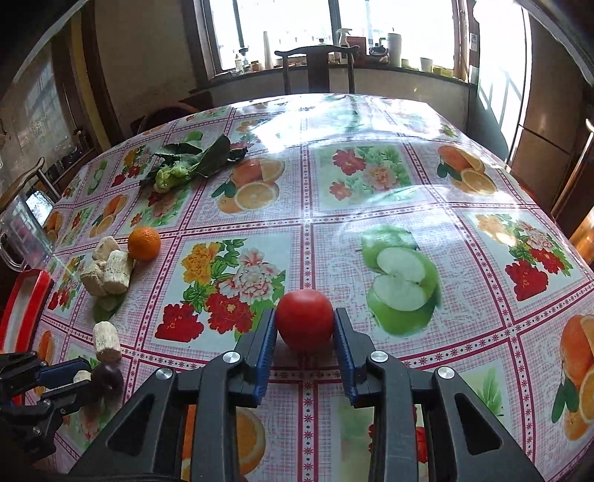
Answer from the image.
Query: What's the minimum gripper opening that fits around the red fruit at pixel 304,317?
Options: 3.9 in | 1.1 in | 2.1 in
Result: 1.1 in
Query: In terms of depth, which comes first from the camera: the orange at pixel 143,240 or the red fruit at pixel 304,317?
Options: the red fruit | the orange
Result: the red fruit
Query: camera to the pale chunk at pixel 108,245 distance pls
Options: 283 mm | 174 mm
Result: 174 mm
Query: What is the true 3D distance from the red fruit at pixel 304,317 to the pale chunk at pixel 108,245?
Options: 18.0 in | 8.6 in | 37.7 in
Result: 8.6 in
